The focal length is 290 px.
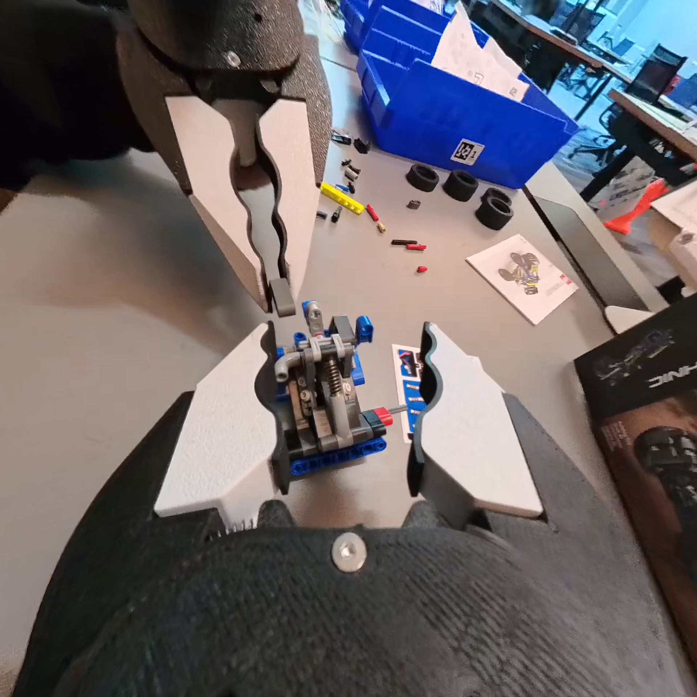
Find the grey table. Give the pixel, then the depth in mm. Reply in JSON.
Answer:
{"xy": [113, 301], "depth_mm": 186}

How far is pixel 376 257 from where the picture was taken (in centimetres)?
29.2

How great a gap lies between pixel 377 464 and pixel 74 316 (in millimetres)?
203

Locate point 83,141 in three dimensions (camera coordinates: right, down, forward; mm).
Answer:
(-177, -139, 195)

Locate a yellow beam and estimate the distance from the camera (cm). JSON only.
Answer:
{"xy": [341, 198], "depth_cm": 31.5}

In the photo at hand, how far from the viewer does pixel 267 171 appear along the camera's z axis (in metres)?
0.156

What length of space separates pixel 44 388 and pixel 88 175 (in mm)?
184

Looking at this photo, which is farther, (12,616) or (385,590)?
(12,616)

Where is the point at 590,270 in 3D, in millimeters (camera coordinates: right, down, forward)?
(352, -113, 425)

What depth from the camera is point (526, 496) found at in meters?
0.062

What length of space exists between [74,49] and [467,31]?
0.580 meters

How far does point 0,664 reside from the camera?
0.104 meters

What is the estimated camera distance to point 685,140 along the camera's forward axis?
4.156ft

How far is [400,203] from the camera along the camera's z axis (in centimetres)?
36.1

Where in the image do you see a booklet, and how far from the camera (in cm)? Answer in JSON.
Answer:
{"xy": [522, 277], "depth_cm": 35.3}

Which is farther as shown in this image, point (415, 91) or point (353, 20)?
point (353, 20)

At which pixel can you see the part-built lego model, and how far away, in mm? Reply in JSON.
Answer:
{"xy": [328, 399], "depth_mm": 154}

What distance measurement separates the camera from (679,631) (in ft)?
0.604

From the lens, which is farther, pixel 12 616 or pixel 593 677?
pixel 12 616

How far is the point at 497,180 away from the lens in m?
0.485

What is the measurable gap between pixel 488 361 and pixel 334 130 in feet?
1.203
